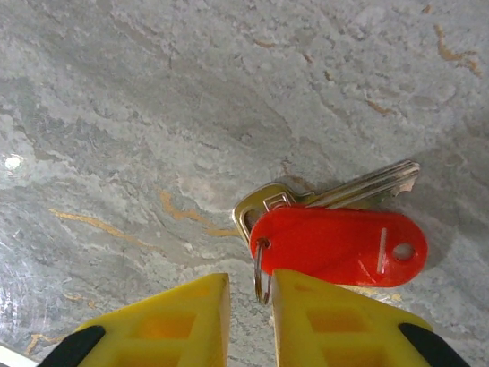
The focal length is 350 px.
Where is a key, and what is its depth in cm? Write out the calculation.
Position in the image: (368, 191)
Edge pixels: (233, 220), (419, 167)
Size in the image = √((419 − 233)² + (220 − 167)²) = 193 px
True size ≈ 5.4 cm
Depth = focal length × true size / size in the image = 350 × 5.4 / 193 = 9.8 cm
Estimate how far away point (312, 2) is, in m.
0.090
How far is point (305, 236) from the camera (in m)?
0.099
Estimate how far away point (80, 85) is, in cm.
10.7
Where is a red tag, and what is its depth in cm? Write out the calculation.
Position in the image: (350, 247)
Edge pixels: (250, 240), (427, 252)
Size in the image = √((427 − 250)² + (252 − 240)²) = 177 px
True size ≈ 4.9 cm
Depth = focal length × true size / size in the image = 350 × 4.9 / 177 = 9.7 cm
